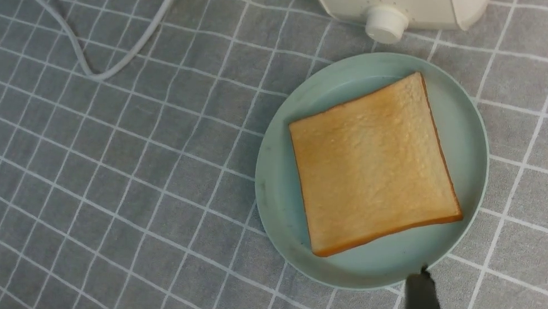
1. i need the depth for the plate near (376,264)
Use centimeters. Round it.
38
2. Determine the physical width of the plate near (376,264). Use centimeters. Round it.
19
